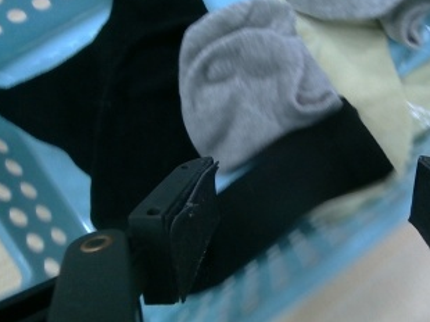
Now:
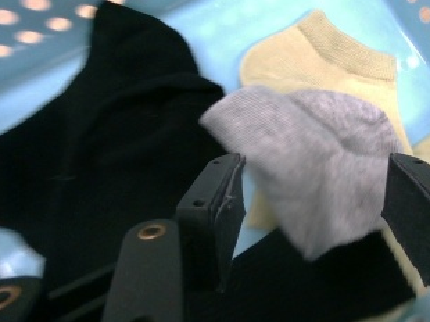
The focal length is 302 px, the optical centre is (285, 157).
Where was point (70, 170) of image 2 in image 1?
[107, 98]
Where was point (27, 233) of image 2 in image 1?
[74, 154]
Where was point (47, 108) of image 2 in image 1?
[83, 52]
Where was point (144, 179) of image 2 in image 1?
[168, 108]
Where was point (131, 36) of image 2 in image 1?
out of view
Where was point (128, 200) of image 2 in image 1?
[155, 125]
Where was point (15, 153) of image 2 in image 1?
[63, 84]
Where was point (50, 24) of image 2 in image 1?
out of view
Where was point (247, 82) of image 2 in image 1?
hidden
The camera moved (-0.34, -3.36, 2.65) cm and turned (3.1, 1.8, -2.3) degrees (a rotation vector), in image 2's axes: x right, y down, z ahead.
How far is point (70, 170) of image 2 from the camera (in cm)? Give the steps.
In image 1: (107, 98)
Lens distortion: small
Without the rotation = (107, 98) rotated by (-3.1, -1.8, 2.3) degrees = (98, 107)
Shift in y = 107 - 170 = -63 px
Pixels from centre = 107 - 157 = -50 px
Depth = (focal length * move down - pixels from centre * move ahead) / shift = (302 * (-3.36) - (-50) * 2.65) / (-63) = (-1014.72 - (-132.5)) / (-63) = -882.22 / (-63) = 14.0 cm
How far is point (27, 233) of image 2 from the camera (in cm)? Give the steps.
In image 1: (74, 154)
Lens distortion: small
Without the rotation = (74, 154) rotated by (-3.1, -1.8, 2.3) degrees = (59, 162)
Shift in y = 162 - 233 = -71 px
Pixels from centre = 162 - 157 = 5 px
Depth = (focal length * move down - pixels from centre * move ahead) / shift = (302 * (-3.36) - 5 * 2.65) / (-71) = (-1014.72 - 13.25) / (-71) = -1027.97 / (-71) = 14.5 cm
